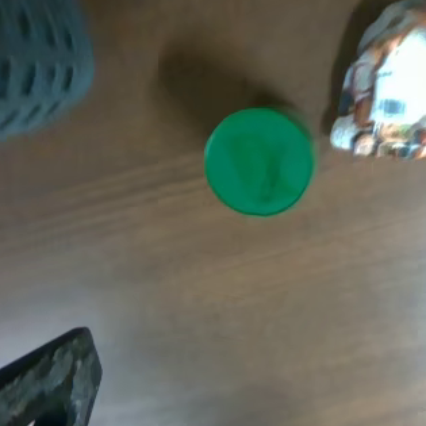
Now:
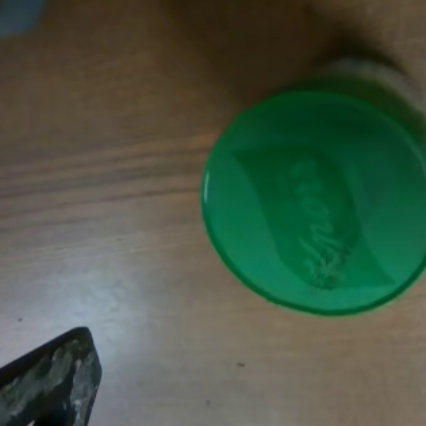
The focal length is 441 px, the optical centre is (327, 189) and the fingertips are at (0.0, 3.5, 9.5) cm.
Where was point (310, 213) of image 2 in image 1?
[256, 165]
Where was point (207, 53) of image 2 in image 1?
[187, 109]
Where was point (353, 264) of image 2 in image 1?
[276, 187]
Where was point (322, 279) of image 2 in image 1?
[263, 197]
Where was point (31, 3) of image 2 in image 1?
[87, 86]
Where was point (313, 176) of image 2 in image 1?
[256, 147]
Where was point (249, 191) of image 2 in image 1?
[227, 159]
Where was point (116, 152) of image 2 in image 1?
[131, 174]
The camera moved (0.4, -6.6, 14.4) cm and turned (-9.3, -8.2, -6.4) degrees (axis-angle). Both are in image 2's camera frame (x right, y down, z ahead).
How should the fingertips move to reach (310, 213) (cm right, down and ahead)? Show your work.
Match in image 1: (256, 165)
Lens distortion: small
Corrected for the turn = (256, 165) rotated by (9.3, 8.2, 6.4) degrees = (326, 88)
Parallax in y = 88 - 213 = -125 px
Pixels from centre = 88 - 189 = -101 px
Depth = (focal length · move down - pixels from centre · move ahead) / parallax = (441 · (-6.6) - (-101) · 14.4) / (-125) = (-2910.6 - (-1454.4)) / (-125) = -1456.2 / (-125) = 11.6 cm
Right of the camera = (x - centre x) · depth / focal length = (310 - 327) · 11.6 / 441 = -0.4 cm
Down from the camera = (y - centre y) · depth / focal length = (213 - 189) · 11.6 / 441 = 0.6 cm
Offset = (right, down, depth) - fingertips = (-0.4, 0.6, 11.6) - (0.0, 3.5, 9.5) = (-0.4, -2.9, 2.1) cm
Between the fingers? no
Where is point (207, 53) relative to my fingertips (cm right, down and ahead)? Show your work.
Match in image 1: (187, 109)
Lens distortion: small
Corrected for the turn = (187, 109) rotated by (9.3, 8.2, 6.4) degrees = (263, 24)
Parallax in x = 263 - 207 = 56 px
Pixels from centre = 263 - 327 = -64 px
Depth = (focal length · move right - pixels from centre · move ahead) / parallax = (441 · 0.4 - (-64) · 14.4) / 56 = (176.4 - (-921.6)) / 56 = 1098 / 56 = 19.6 cm
Right of the camera = (x - centre x) · depth / focal length = (207 - 327) · 19.6 / 441 = -5.3 cm
Down from the camera = (y - centre y) · depth / focal length = (53 - 189) · 19.6 / 441 = -6.0 cm
Offset = (right, down, depth) - fingertips = (-5.3, -6.0, 19.6) - (0.0, 3.5, 9.5) = (-5.3, -9.5, 10.1) cm
Between the fingers? no
